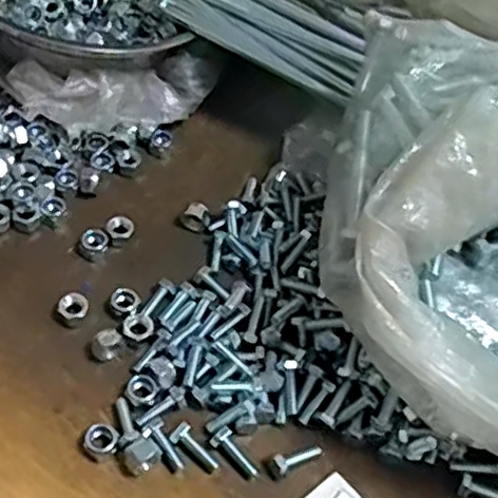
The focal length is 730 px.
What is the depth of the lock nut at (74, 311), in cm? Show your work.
Edge pixels: (72, 291), (72, 327)
Actual size ≈ 2.2 cm
Apparent size = 327 − 291 = 36 px
Depth = focal length × actual size ÷ apparent size = 730 × 2.2 ÷ 36 = 44.6 cm
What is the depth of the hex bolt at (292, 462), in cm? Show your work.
Edge pixels: (271, 474), (319, 446)
Actual size ≈ 3.0 cm
Apparent size = √((319 − 271)² + (474 − 446)²) = 56 px
Depth = focal length × actual size ÷ apparent size = 730 × 3.0 ÷ 56 = 39.1 cm
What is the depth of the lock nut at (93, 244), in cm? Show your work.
Edge pixels: (93, 228), (93, 261)
Actual size ≈ 2.2 cm
Apparent size = 261 − 228 = 33 px
Depth = focal length × actual size ÷ apparent size = 730 × 2.2 ÷ 33 = 48.7 cm
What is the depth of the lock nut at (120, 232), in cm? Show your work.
Edge pixels: (120, 215), (120, 246)
Actual size ≈ 2.1 cm
Apparent size = 246 − 215 = 31 px
Depth = focal length × actual size ÷ apparent size = 730 × 2.1 ÷ 31 = 49.5 cm
